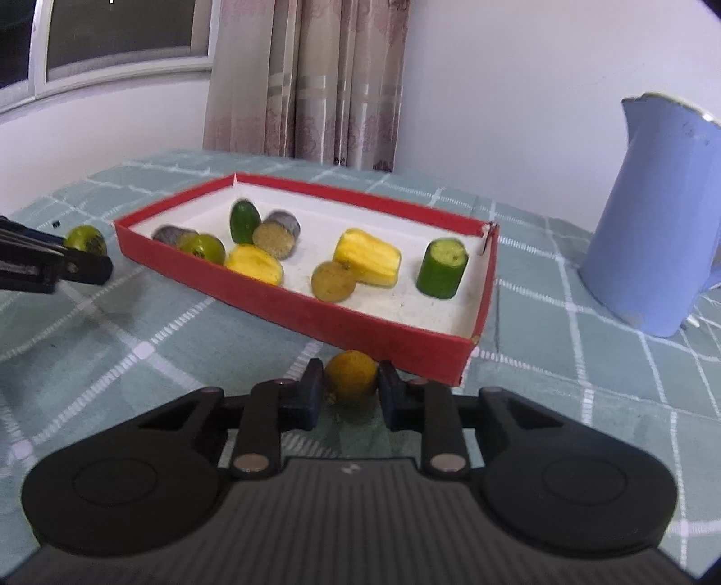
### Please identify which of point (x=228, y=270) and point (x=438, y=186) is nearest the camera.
Looks like point (x=228, y=270).

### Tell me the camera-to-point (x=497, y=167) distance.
The depth is 40.3 inches.

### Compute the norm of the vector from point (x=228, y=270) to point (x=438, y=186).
That's roughly 16.8 inches.

